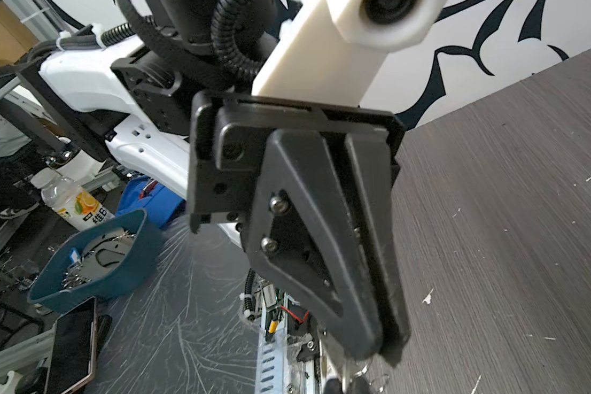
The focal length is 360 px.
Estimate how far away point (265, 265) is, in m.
0.162
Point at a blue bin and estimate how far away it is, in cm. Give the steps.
Position in the image: (131, 272)
Edge pixels: (29, 293), (161, 238)
Apparent span = sqrt((161 - 29)^2 + (293 - 238)^2) = 143 px
Physical span ≈ 26.7 cm
Depth = focal length * physical span / apparent span = 360 * 26.7 / 143 = 67.2 cm
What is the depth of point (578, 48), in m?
0.682
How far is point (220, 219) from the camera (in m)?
0.170
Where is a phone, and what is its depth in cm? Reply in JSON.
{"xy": [75, 345], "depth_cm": 58.8}
